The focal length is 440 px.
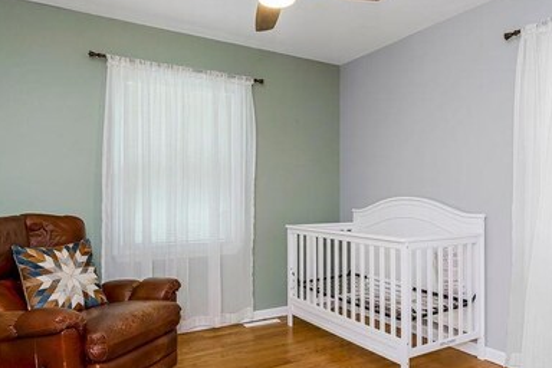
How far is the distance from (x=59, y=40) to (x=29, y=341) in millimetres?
2157

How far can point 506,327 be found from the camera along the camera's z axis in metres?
2.86

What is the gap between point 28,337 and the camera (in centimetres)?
222

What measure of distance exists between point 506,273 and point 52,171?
3.26 metres

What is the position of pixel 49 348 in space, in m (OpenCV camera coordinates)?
(-1.10, 0.80, 2.19)

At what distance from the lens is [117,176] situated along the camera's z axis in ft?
11.1

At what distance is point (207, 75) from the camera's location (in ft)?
12.4

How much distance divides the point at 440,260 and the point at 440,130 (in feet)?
3.45

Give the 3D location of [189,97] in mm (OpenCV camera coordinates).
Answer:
(-715, -723, 3675)

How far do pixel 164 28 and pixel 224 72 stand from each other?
1.99 feet

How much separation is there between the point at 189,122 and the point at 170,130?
0.17 metres

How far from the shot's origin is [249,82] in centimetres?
396

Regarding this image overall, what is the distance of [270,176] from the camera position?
4.13 meters

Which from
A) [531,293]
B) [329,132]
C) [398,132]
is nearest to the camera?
[531,293]

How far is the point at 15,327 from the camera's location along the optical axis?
7.29 feet

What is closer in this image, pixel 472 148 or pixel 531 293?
pixel 531 293

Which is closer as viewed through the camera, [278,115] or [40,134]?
[40,134]

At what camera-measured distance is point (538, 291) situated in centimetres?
250

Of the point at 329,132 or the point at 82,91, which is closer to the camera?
the point at 82,91

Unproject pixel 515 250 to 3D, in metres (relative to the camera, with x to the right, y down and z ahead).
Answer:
(1.51, 0.42, 2.71)

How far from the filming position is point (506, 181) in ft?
9.40

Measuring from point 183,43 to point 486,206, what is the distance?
8.93 ft

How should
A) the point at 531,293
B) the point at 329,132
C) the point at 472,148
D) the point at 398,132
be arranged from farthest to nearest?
the point at 329,132 → the point at 398,132 → the point at 472,148 → the point at 531,293
